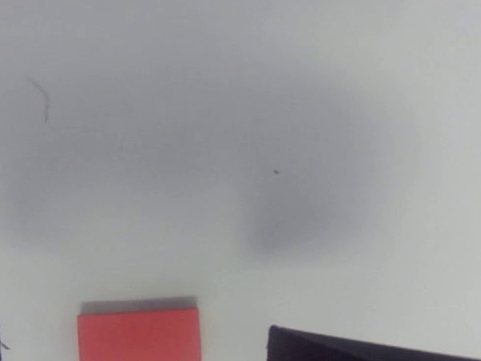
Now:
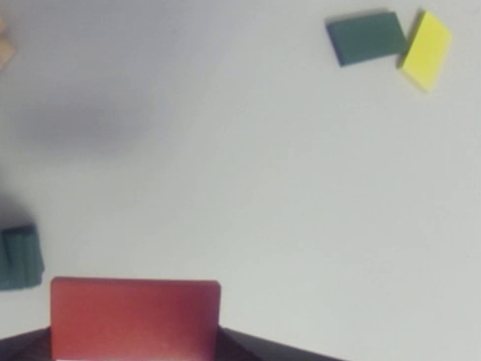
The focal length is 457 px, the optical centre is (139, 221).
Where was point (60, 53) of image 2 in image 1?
out of view
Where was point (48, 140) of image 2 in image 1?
out of view
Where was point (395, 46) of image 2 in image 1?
out of view
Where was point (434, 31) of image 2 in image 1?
out of view
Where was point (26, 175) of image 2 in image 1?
out of view
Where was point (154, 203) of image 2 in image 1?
out of view
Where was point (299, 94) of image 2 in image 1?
out of view
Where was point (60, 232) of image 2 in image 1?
out of view
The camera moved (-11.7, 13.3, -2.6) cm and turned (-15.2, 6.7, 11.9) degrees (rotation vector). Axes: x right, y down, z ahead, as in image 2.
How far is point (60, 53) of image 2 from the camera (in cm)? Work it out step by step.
Match in image 1: out of view, so can't triangulate
Depth ≈ 18.6 cm
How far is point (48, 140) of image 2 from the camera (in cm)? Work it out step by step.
Match in image 1: out of view, so can't triangulate
Depth ≈ 18.9 cm
